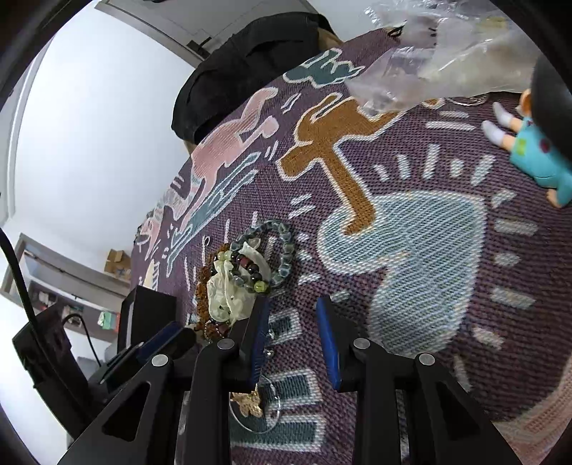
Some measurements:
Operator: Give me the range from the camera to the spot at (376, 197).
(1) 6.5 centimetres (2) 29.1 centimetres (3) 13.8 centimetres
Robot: (3)
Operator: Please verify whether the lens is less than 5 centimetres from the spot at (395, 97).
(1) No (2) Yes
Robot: (1)
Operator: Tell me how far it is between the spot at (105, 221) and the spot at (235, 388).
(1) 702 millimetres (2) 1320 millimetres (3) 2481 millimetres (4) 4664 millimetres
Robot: (3)
